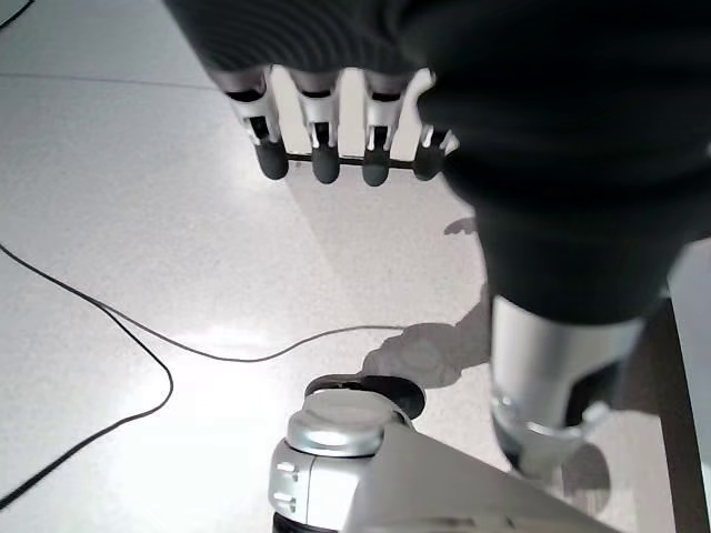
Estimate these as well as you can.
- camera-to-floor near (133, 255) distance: 65.1 cm
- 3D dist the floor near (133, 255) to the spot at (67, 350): 19.7 cm
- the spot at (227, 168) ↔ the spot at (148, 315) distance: 32.3 cm
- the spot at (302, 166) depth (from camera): 68.9 cm
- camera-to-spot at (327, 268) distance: 64.4 cm
